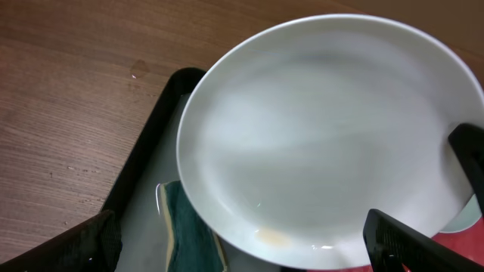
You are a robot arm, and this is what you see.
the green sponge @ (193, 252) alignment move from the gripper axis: 4 centimetres to the left and 11 centimetres down
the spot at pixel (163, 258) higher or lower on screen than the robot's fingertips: lower
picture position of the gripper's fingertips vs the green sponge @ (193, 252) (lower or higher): higher
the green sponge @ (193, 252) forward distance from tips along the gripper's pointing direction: 8 centimetres
